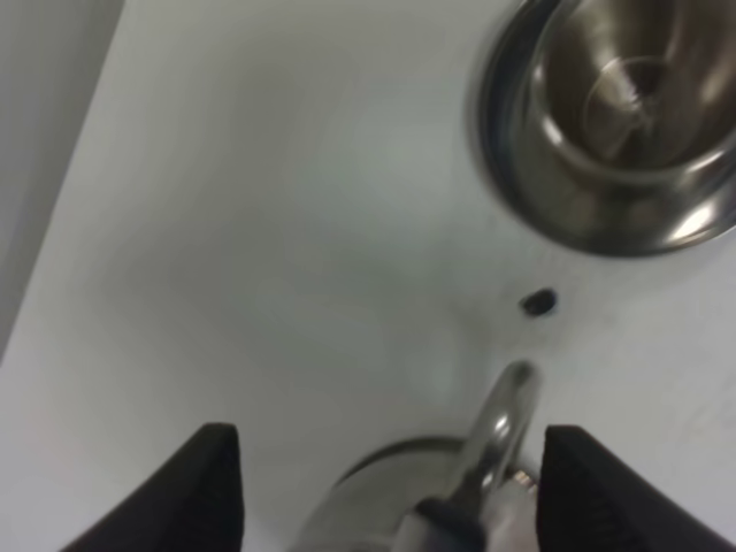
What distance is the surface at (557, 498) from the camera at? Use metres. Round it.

I'd say 0.11 m.

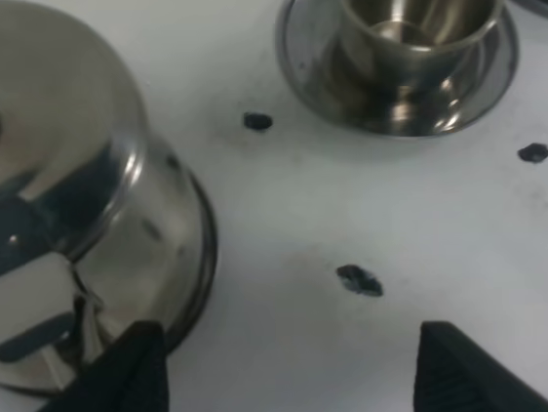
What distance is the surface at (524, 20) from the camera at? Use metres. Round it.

I'd say 0.26 m.

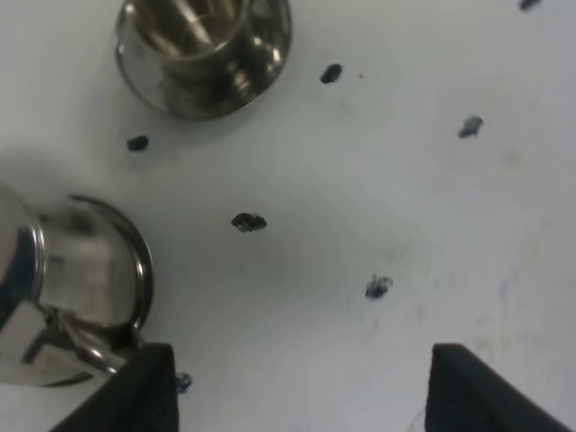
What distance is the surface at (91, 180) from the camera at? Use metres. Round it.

I'd say 0.31 m.

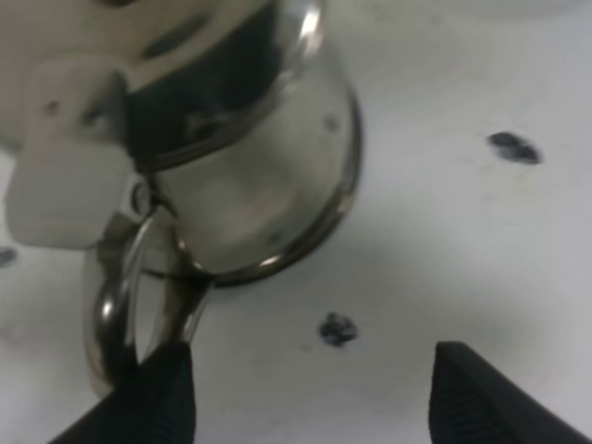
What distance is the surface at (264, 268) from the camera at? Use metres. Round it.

I'd say 0.19 m.

